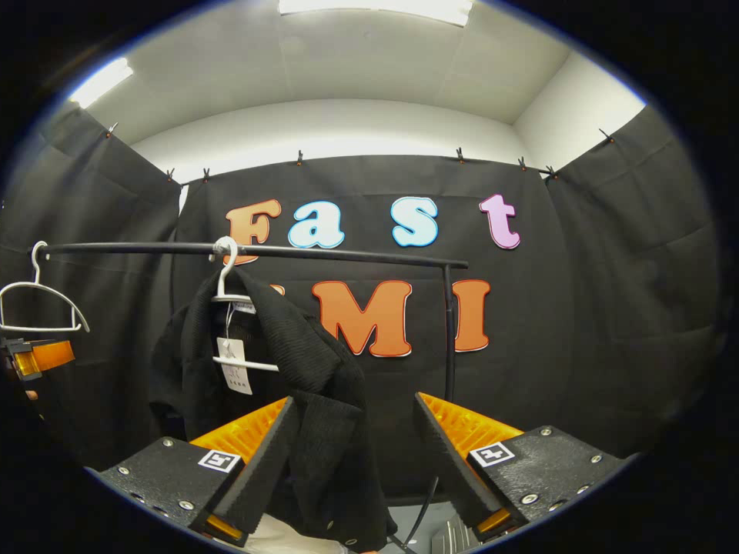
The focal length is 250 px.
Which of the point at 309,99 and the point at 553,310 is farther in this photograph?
the point at 309,99

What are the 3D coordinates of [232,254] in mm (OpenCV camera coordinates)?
(-196, -39, 314)

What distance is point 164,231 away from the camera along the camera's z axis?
3.073ft

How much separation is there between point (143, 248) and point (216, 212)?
99.7 cm

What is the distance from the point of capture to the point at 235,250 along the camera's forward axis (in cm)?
31.6

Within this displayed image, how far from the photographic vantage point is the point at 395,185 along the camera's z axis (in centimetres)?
105.8

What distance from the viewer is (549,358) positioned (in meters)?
0.818

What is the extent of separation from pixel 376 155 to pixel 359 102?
981 millimetres

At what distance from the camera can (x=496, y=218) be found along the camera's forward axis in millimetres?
979

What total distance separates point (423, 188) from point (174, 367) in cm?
114.0

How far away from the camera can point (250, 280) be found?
0.269 m

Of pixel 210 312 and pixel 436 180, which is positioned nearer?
pixel 210 312

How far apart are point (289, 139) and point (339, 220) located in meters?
0.918

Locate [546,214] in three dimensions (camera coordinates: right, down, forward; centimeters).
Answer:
(90.8, -36.4, 97.7)

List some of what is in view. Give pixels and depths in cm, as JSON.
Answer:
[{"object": "rail", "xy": [254, 251], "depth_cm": 34.5}]

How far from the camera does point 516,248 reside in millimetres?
938

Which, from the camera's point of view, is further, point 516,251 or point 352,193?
point 352,193

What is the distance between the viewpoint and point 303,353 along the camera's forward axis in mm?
214
